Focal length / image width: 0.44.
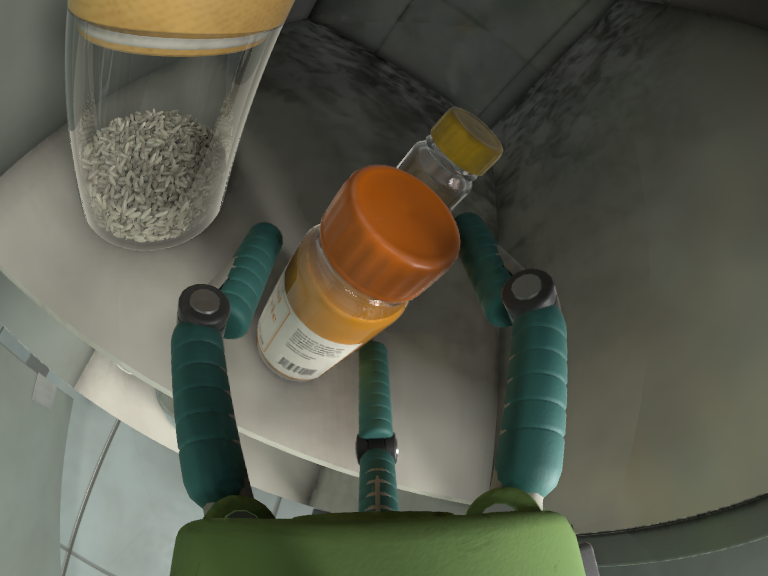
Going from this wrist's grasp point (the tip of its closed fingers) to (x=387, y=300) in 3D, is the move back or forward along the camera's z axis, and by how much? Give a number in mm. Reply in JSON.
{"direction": "back", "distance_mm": 35}

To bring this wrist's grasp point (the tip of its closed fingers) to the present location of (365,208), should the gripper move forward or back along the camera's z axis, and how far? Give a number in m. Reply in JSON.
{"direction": "back", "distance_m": 0.047}

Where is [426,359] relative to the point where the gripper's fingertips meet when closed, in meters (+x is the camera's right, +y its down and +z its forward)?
(0.032, 0.043, 0.075)

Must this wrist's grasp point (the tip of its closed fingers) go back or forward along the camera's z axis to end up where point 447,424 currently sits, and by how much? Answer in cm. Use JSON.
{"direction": "forward", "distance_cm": 5.9}

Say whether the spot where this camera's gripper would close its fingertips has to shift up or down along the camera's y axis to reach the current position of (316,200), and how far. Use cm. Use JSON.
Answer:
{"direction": "up", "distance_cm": 6.1}

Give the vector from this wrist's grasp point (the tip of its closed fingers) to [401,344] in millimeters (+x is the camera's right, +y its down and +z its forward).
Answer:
(16, 33, 71)

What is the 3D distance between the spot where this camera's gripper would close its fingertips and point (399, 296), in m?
0.038

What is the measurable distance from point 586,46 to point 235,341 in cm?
53.1

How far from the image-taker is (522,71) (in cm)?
42.1

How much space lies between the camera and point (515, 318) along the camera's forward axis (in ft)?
0.256

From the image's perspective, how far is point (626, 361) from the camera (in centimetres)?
14.3

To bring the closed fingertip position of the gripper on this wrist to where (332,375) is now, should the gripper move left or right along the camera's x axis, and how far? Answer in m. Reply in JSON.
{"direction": "left", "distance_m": 0.020}

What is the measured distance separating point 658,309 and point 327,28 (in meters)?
0.566

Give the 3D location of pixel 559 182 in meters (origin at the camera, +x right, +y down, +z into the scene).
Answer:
(0.162, -0.097, 0.274)

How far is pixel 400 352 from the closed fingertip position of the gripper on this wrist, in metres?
0.079

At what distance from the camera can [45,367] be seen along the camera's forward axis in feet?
0.783

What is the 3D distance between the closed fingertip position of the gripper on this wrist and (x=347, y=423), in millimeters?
74

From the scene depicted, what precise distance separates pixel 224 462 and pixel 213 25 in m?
0.112

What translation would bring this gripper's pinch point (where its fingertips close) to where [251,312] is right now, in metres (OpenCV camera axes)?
(-0.030, 0.006, -0.042)

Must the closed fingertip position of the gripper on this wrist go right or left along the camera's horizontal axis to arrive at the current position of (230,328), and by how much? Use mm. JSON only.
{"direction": "left", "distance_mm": 36}
